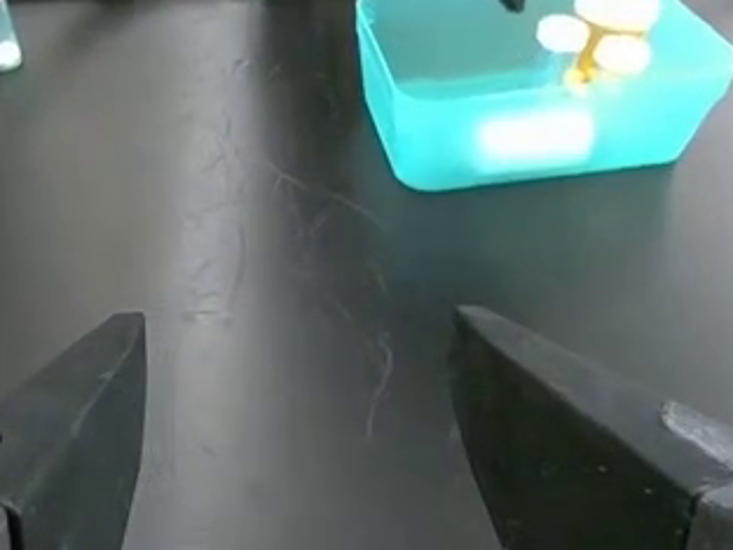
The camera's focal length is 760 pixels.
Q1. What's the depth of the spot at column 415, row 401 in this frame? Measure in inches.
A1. I'd estimate 14in.

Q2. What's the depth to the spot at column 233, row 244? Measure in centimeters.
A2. Its depth is about 41cm.

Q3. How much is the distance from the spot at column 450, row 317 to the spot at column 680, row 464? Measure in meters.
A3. About 0.31m, straight-line.

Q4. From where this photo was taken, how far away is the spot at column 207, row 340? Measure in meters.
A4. 0.36m, roughly.

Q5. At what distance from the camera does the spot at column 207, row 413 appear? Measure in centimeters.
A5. It's roughly 33cm from the lens.

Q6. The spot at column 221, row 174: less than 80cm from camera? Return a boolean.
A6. true

